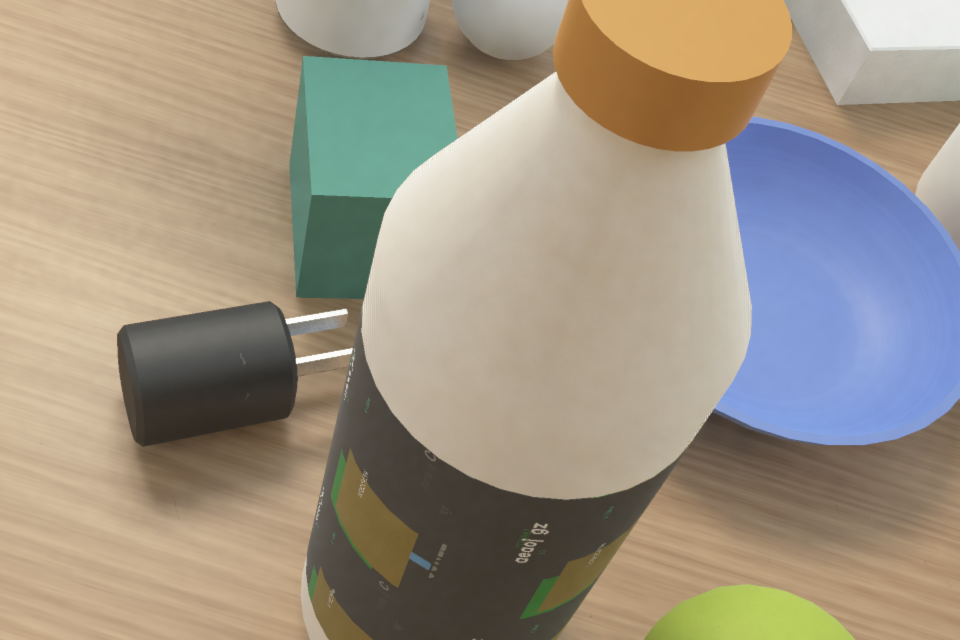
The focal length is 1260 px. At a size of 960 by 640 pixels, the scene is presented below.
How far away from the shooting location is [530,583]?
24.1 cm

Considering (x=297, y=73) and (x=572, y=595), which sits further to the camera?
(x=297, y=73)

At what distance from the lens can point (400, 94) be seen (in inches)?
14.26

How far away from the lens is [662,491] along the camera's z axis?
358mm

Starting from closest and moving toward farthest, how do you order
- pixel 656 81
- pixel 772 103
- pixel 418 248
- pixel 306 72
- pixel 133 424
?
pixel 656 81 < pixel 418 248 < pixel 133 424 < pixel 306 72 < pixel 772 103

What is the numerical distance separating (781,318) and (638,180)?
236 millimetres

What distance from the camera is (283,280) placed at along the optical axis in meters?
0.37

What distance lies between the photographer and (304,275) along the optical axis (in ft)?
1.19

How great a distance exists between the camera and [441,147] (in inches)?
13.92

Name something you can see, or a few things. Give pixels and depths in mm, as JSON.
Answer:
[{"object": "charger", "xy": [217, 369], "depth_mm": 315}]

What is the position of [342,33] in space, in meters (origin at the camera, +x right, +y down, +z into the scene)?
(-0.046, -0.096, 0.419)

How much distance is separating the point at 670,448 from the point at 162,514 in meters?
0.16

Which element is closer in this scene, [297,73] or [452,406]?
[452,406]

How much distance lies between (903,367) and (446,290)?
0.780ft

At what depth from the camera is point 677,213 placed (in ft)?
0.59

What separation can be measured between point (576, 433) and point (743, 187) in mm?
244

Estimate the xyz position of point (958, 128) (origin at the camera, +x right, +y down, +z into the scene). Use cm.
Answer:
(16.5, -6.6, 43.4)

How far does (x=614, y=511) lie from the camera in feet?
0.73
